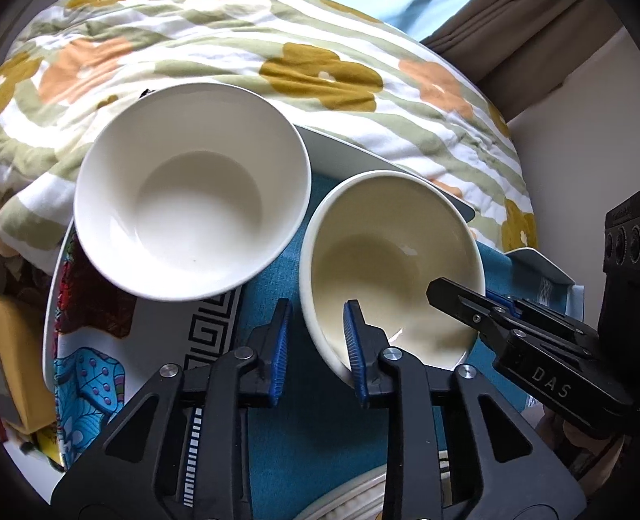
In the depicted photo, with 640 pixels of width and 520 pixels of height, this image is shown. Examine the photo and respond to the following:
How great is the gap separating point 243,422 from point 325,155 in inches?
5.70

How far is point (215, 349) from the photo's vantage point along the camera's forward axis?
0.120 metres

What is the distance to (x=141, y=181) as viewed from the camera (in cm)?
10.4

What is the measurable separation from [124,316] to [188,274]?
0.156 feet

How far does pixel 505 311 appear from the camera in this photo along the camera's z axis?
101 mm

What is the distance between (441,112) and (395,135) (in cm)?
25.9

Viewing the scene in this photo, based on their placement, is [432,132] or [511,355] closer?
[511,355]

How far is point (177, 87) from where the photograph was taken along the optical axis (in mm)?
87

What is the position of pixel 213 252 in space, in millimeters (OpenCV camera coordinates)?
(-58, -4, 126)

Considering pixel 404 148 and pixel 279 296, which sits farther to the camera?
pixel 404 148

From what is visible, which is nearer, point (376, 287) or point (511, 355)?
point (511, 355)

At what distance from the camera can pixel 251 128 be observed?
0.111 metres

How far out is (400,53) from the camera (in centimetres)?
53.3

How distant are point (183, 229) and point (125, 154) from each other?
5.4 cm

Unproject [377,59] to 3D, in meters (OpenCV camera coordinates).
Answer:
(0.159, -0.539, 0.497)

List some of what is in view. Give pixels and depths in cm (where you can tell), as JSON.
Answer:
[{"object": "cream bowl", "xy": [390, 258], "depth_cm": 15.5}, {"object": "patterned plate", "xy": [96, 352]}, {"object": "ridged plate", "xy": [350, 501]}, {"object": "larger white bowl", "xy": [192, 190], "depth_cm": 12.4}]

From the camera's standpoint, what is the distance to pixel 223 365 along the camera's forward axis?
0.071 m

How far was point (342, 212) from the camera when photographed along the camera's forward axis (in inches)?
4.92
